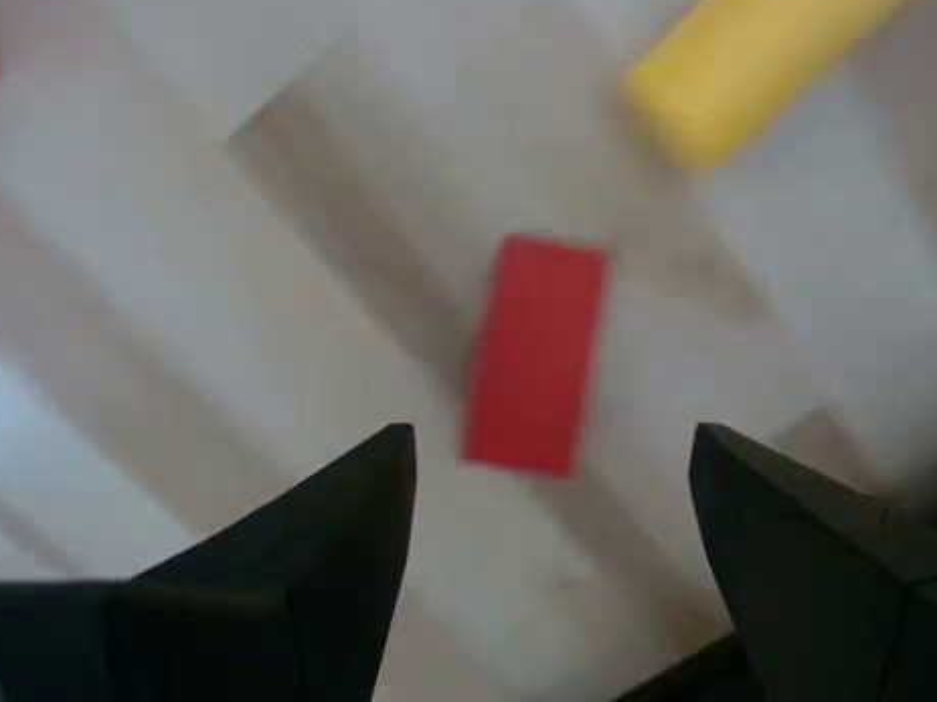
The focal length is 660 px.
If the camera were level and pointing due north, would the short yellow bar-shaped block at pixel column 776, row 57 be toward the east or west?
a. east
b. west
=> a
From the viewpoint of someone standing in front of the camera but facing toward the lens, on which side, left or right, does the short yellow bar-shaped block at pixel column 776, row 57 sit relative to the small red rectangular block at pixel column 533, row 353?
a. right
b. left
=> b
A horizontal line sweeps down the photo from the top edge. Which of the small red rectangular block at pixel column 533, row 353 or the short yellow bar-shaped block at pixel column 776, row 57 does it touch first?
a. the short yellow bar-shaped block
b. the small red rectangular block
=> a
